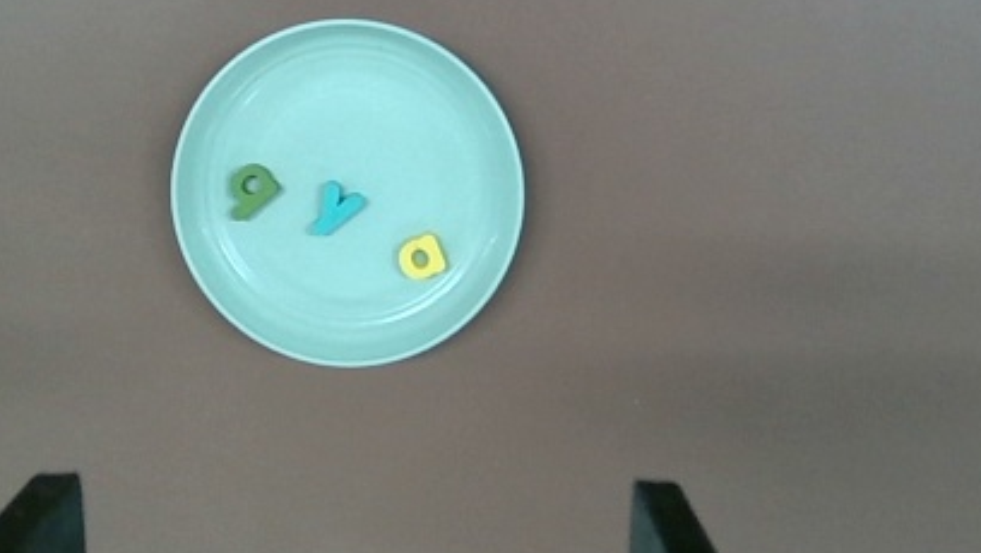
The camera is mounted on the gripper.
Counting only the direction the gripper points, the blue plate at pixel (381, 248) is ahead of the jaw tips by 15 in.
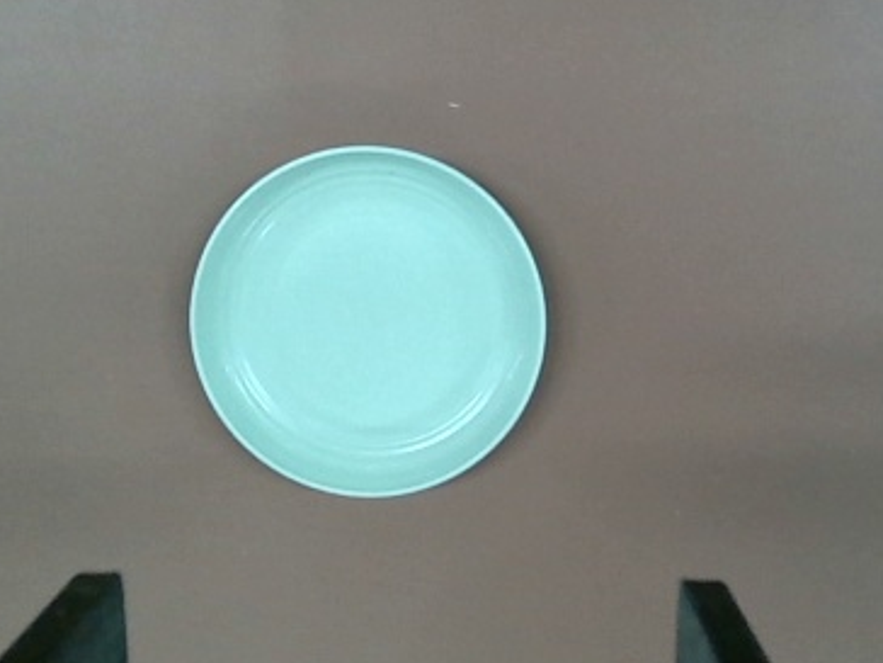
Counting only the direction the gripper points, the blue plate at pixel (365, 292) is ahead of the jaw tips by 15 in.
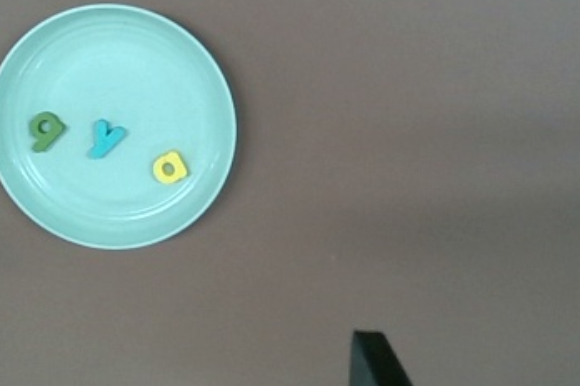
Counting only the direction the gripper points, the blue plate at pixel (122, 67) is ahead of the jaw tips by 14 in.
